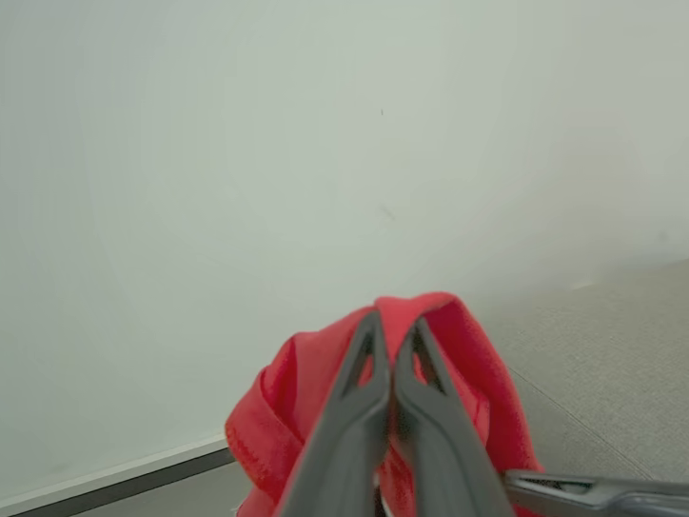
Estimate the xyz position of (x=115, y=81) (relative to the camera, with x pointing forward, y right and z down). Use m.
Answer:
(0.575, -0.268, -0.208)

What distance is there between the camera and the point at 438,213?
2.755 feet

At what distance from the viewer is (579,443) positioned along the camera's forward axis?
18.89 inches

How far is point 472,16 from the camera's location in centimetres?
73.1

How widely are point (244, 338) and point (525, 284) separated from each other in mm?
628

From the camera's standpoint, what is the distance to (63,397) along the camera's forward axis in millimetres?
673

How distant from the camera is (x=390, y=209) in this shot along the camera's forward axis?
0.80 meters

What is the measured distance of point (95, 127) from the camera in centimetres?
58.3

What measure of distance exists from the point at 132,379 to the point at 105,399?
4.8cm

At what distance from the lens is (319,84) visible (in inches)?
26.56

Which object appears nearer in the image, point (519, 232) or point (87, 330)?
point (87, 330)

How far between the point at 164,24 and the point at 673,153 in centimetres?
112.3

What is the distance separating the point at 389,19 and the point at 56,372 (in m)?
0.69

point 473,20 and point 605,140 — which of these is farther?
point 605,140

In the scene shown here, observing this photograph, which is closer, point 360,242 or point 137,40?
point 137,40

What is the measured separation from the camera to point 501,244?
936 mm

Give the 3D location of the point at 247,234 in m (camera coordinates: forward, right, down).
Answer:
(0.708, -0.142, -0.035)

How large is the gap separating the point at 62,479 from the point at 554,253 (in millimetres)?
1020

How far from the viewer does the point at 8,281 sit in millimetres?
598

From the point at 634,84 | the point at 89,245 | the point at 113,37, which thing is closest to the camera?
the point at 113,37

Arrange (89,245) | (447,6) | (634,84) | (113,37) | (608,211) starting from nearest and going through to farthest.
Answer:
(113,37)
(89,245)
(447,6)
(634,84)
(608,211)

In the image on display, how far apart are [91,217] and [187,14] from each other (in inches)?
10.90

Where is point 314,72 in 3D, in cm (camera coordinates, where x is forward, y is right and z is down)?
(66.7, -4.0, -25.9)
